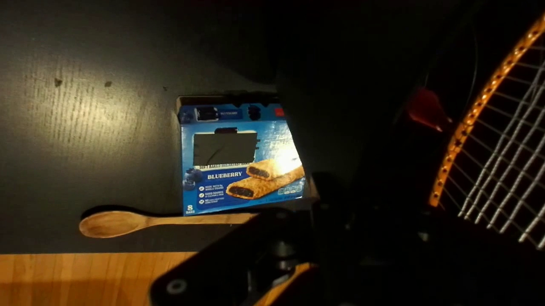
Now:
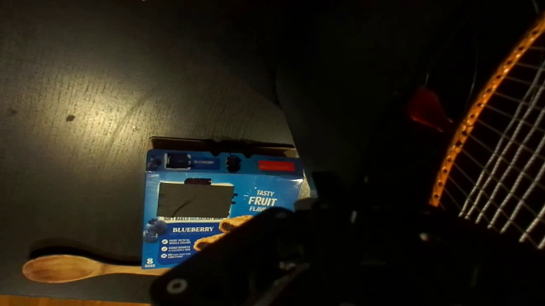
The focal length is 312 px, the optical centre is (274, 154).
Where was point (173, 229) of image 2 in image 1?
[208, 176]
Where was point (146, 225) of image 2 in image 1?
[185, 174]
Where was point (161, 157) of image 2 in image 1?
[192, 111]
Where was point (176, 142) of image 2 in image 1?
[201, 99]
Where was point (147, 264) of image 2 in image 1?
[188, 211]
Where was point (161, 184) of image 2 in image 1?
[195, 135]
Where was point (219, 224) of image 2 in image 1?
[246, 169]
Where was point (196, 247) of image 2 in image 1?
[228, 192]
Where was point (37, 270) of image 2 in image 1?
[91, 227]
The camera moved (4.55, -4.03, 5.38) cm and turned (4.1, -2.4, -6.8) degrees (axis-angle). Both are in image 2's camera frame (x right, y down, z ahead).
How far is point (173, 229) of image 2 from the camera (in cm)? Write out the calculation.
Same point in image 1: (208, 176)
Lens distortion: small
With the camera's turn undone = (208, 176) rotated by (-4.1, 2.4, 6.8) degrees = (218, 191)
Disparity in x = 218 − 173 = 45 px
Pixels from centre = 218 − 274 = -56 px
Depth = (focal length × move right − pixels from centre × move ahead) ÷ disparity = (312 × 4.55 − (-56) × 5.38) ÷ 45 = (1419.6 − (-301.28)) ÷ 45 = 1720.88 ÷ 45 = 38.2 cm
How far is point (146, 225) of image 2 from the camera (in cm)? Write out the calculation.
Same point in image 1: (185, 174)
Lens distortion: small
With the camera's turn undone = (185, 174) rotated by (-4.1, 2.4, 6.8) degrees = (195, 186)
Disparity in x = 195 − 146 = 49 px
Pixels from centre = 195 − 274 = -79 px
Depth = (focal length × move right − pixels from centre × move ahead) ÷ disparity = (312 × 4.55 − (-79) × 5.38) ÷ 49 = (1419.6 − (-425.02)) ÷ 49 = 1844.62 ÷ 49 = 37.6 cm
